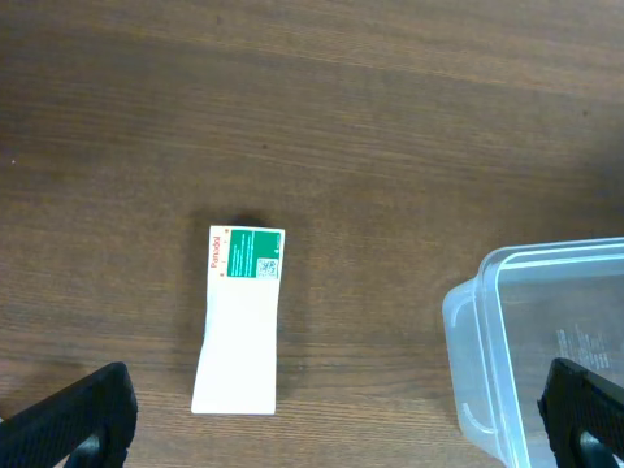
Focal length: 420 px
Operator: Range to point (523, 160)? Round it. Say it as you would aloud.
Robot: Fourteen inches
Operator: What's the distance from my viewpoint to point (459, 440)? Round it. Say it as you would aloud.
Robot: Eleven inches
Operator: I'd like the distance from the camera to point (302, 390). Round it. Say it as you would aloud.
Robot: Twelve inches
